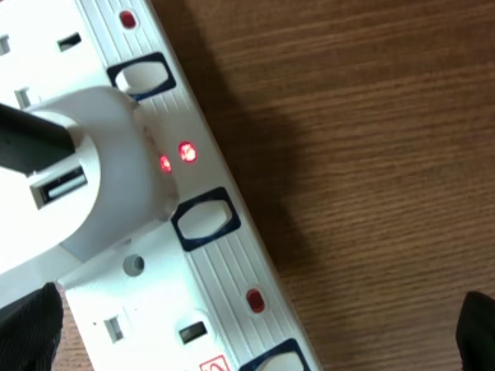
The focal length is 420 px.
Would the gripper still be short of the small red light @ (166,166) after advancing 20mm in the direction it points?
yes
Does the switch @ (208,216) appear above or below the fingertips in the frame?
above
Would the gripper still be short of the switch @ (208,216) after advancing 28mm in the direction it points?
yes
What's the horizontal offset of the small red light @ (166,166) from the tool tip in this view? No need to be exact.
1in left
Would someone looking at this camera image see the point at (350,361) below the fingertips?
yes
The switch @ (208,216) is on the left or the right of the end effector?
left
